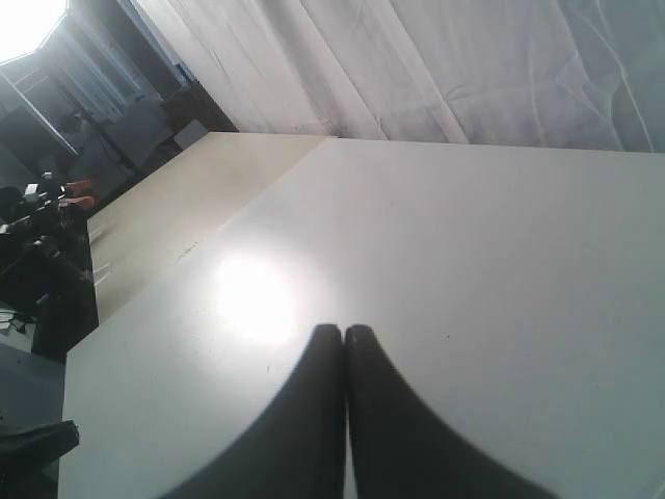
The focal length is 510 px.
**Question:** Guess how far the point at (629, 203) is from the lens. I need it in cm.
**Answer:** 50.6 cm

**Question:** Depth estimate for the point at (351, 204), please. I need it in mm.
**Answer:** 887 mm

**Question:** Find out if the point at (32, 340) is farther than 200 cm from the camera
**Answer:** yes

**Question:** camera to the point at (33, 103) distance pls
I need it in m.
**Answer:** 4.511 m

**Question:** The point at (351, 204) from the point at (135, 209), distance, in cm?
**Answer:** 202.4 cm

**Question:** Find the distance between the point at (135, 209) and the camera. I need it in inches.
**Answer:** 103.4 in

